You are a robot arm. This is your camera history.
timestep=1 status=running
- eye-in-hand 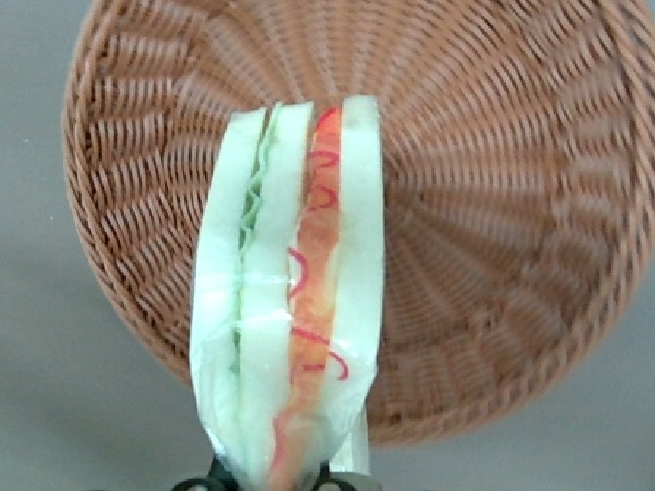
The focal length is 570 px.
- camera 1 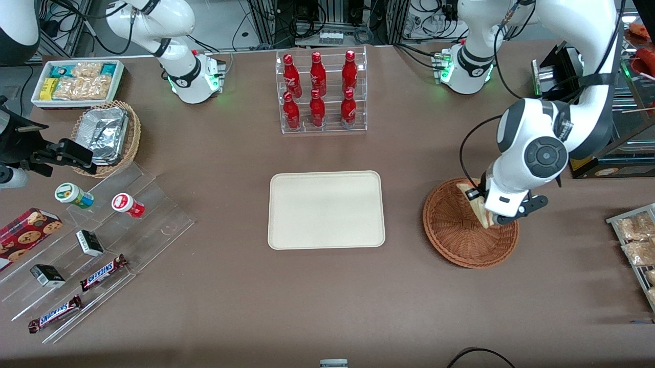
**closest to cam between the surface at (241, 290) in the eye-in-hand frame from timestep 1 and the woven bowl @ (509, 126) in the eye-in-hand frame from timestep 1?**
That would be the surface at (241, 290) in the eye-in-hand frame from timestep 1.

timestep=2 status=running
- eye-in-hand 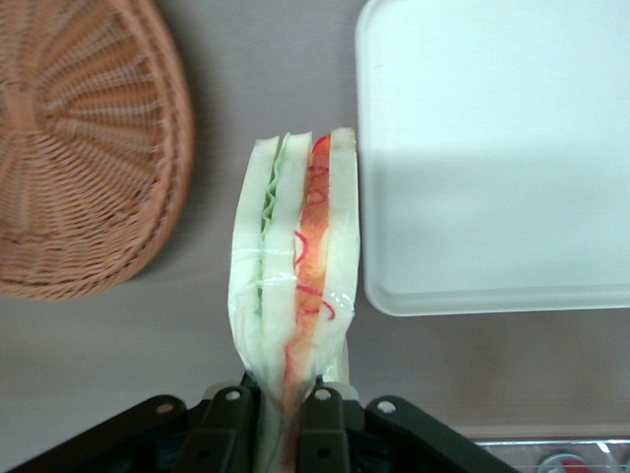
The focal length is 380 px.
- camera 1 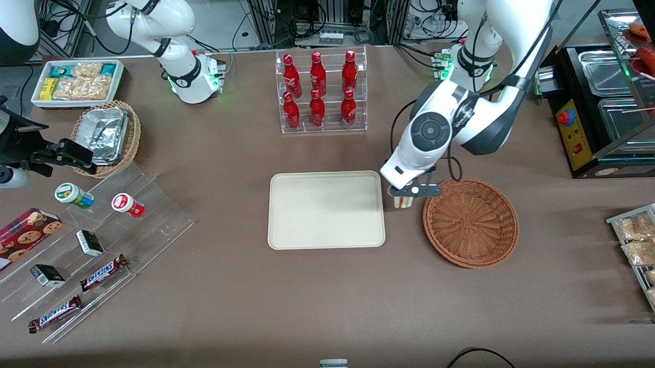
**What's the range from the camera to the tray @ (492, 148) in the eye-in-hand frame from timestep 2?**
It's 11.9 inches away.

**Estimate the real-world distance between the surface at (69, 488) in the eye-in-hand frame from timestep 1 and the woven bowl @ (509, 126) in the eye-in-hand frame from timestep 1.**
roughly 16.0 inches

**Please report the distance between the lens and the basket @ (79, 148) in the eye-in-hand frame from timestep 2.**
It's 12.1 inches away.

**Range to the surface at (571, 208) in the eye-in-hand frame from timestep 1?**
About 11.4 inches.

